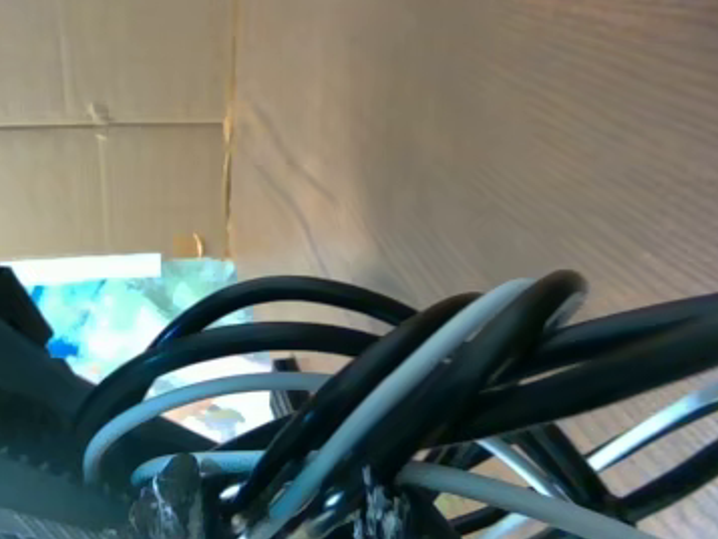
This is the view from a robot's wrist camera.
What's the distance from my viewpoint to the spot at column 270, row 220? Report lengths in cm. Approximately 72 centimetres.
What's the distance from my viewpoint to the spot at column 111, row 51? Report lengths in cm. Approximately 76 centimetres.
What's the distance from my viewpoint to the spot at column 240, row 270? Report lengths in cm. Approximately 89 centimetres.
